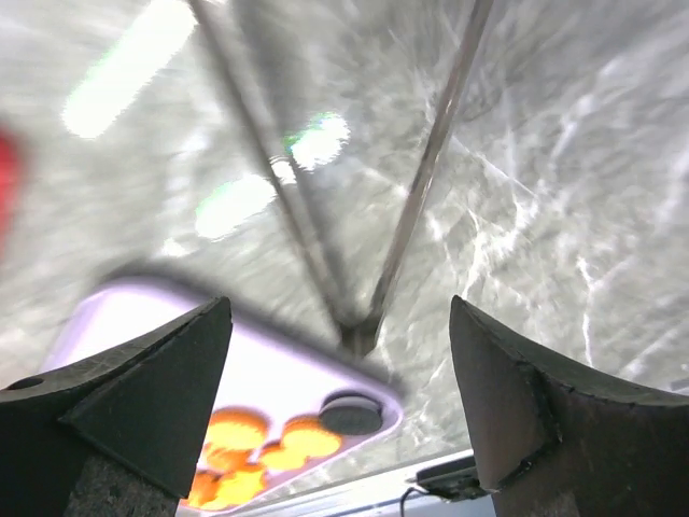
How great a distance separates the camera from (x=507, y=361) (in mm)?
91

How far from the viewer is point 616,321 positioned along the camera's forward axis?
251mm

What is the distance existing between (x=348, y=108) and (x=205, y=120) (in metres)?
0.058

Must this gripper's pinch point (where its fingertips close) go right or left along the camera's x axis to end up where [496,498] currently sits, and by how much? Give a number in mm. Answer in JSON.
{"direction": "right", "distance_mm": 40}

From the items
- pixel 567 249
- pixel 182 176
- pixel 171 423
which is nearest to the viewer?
pixel 171 423

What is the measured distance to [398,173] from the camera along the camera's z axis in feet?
0.611

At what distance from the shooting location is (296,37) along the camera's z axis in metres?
0.150

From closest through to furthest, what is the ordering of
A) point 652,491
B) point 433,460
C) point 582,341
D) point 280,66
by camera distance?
point 652,491 < point 280,66 < point 582,341 < point 433,460

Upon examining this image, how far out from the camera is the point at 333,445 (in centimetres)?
33.1

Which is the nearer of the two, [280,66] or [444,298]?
[280,66]

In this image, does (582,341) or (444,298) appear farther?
(582,341)

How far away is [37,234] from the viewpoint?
21.1 cm

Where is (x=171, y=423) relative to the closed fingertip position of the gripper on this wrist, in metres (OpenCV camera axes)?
(-0.039, 0.023, -0.046)

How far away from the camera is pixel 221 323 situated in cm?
13.9

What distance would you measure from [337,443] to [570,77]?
0.290m

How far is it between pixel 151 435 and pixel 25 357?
10.26 inches

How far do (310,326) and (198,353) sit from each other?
0.139m

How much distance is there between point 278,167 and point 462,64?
0.085m

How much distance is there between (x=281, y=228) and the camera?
20.7 centimetres

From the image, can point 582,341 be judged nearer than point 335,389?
Yes

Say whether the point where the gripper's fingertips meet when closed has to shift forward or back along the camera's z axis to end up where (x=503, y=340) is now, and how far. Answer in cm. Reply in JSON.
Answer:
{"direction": "back", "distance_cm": 4.7}

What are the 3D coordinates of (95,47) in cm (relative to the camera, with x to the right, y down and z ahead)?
(-9.4, -7.6, 15.2)

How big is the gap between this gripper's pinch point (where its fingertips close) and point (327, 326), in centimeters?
11.1

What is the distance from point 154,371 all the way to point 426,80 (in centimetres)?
13.4

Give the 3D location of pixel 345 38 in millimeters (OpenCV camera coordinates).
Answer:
(-3, -78, 150)

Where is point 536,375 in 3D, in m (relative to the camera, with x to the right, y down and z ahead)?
(0.036, 0.023, 0.082)

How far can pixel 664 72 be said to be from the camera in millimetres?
156
